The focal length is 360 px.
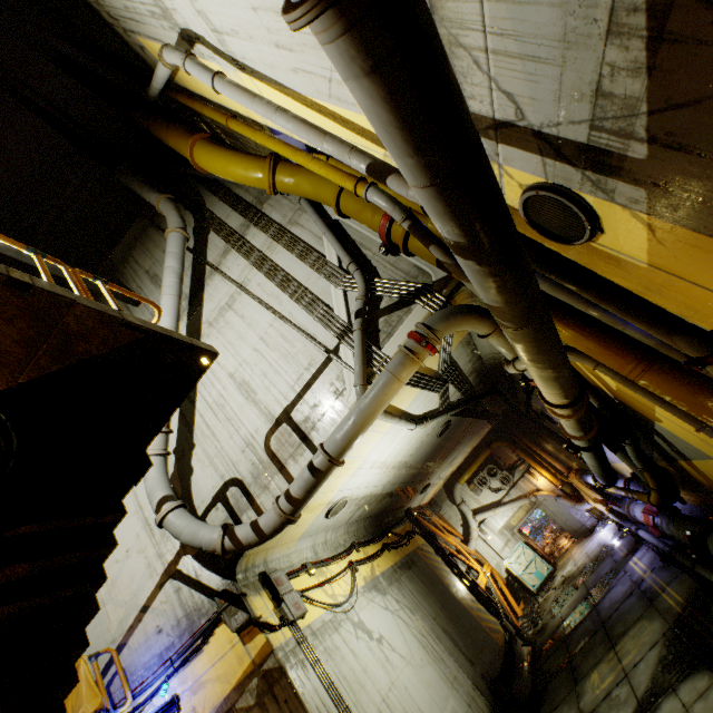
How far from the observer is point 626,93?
2.21 meters

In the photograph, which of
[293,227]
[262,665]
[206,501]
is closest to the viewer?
[262,665]

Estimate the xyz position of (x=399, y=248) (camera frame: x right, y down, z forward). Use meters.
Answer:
(0.97, -2.43, 8.05)

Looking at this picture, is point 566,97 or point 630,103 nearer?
point 630,103

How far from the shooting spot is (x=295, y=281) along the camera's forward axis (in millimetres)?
9258

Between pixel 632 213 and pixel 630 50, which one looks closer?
pixel 630 50

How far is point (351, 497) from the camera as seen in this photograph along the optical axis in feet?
36.0

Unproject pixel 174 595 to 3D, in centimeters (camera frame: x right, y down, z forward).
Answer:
(-389, 510, 761)

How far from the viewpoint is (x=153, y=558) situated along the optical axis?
8062mm

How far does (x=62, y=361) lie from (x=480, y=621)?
54.4 feet

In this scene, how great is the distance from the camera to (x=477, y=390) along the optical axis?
46.1ft

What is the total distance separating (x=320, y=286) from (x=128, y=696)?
8.70 m

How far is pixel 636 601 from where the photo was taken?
995 centimetres

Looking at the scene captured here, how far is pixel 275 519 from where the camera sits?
23.0 feet

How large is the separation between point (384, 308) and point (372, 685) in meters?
8.38

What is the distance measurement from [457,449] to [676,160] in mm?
18058

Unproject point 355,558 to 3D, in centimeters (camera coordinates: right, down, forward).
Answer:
(-2, 667, 1177)

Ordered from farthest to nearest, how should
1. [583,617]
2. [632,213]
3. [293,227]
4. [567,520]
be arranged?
1. [567,520]
2. [583,617]
3. [293,227]
4. [632,213]

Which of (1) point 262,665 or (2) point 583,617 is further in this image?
(2) point 583,617

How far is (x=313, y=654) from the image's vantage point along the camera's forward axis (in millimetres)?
7504

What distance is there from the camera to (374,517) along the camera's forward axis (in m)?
14.8

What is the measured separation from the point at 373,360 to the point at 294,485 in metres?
2.97

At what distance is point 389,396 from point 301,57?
524 cm
